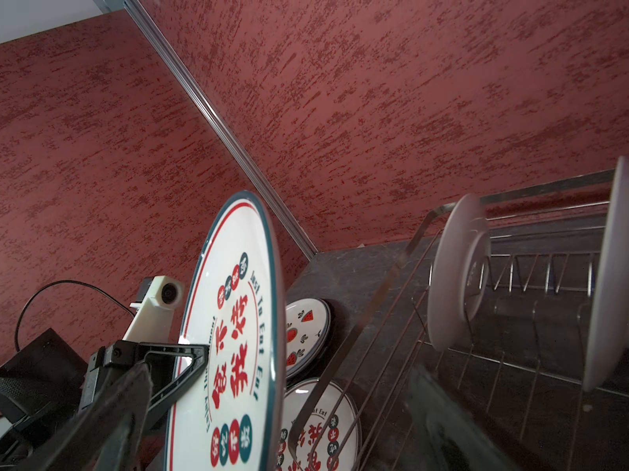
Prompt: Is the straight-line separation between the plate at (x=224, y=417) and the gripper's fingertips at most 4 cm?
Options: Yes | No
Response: No

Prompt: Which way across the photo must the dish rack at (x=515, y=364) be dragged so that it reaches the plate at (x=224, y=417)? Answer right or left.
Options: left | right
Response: left

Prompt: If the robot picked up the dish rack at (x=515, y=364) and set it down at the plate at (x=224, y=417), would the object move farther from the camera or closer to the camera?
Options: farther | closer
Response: closer

